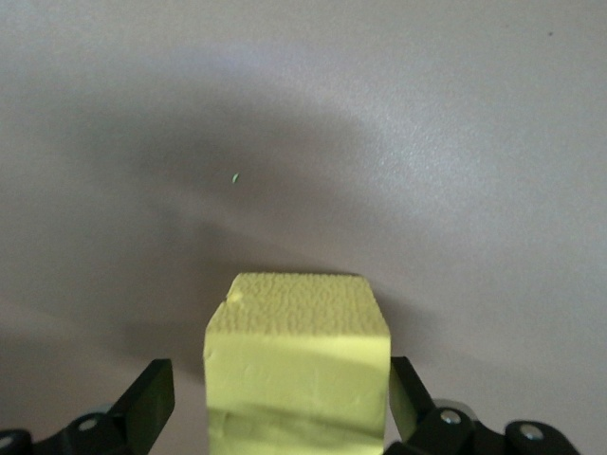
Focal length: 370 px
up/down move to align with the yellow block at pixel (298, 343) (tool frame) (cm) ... up: 3
